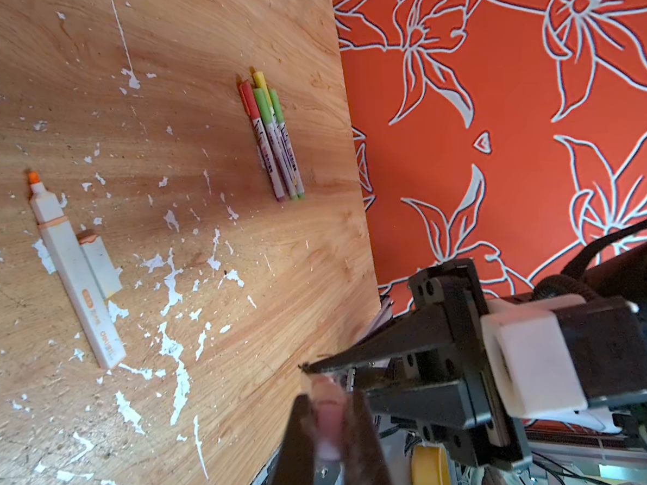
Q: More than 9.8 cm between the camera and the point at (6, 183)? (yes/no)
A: Yes
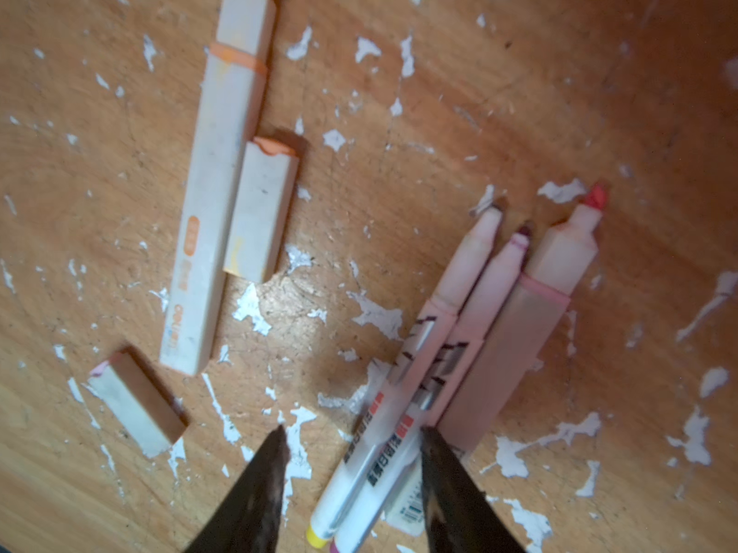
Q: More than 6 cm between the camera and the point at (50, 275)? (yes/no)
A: Yes
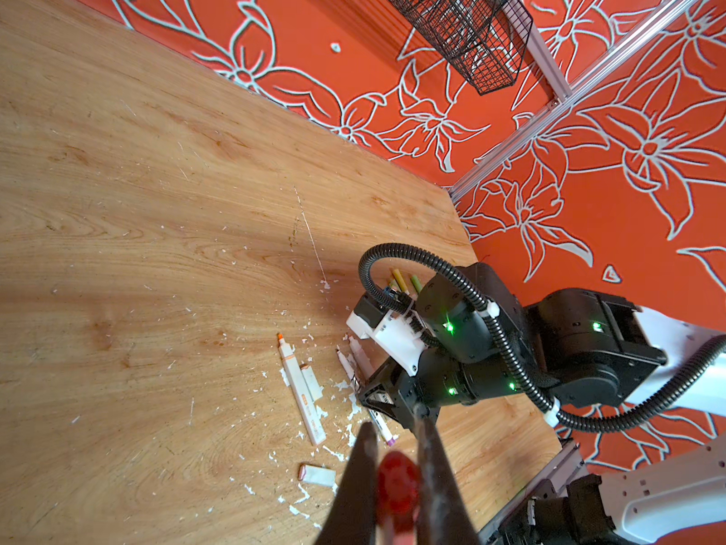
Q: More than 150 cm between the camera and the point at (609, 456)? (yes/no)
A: No
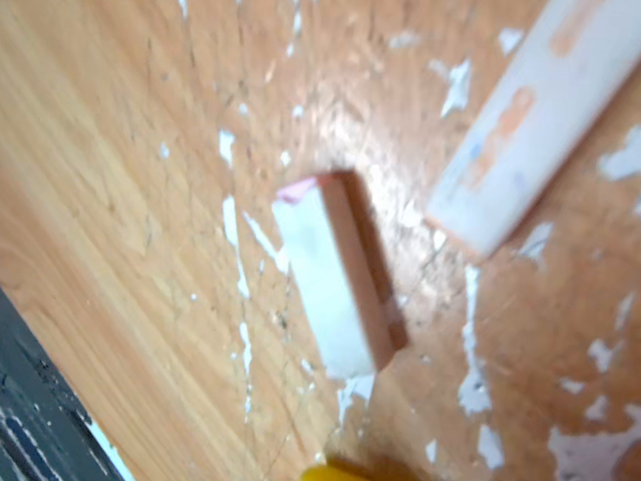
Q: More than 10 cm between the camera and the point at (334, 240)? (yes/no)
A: No
